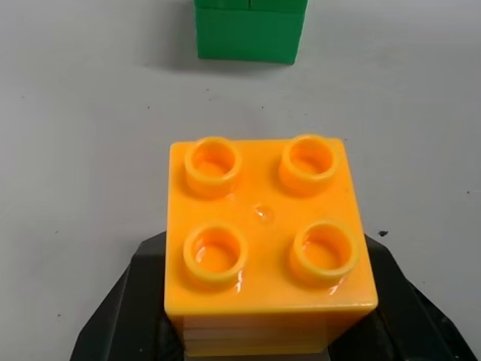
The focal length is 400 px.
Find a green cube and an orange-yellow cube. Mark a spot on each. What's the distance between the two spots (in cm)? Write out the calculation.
Green cube: at (229, 34), depth: about 11.9 cm
Orange-yellow cube: at (268, 268), depth: about 6.7 cm
Offset across the image: about 6.3 cm
Depth offset = 11.9 - 6.7 = 5.2 cm
Total distance = sqrt(offset across the image^2 + depth offset^2) = sqrt(6.3^2 + 5.2^2) = 8.2 cm
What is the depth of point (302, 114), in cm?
12.2
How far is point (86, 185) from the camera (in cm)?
11.1
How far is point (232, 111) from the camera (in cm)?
12.3
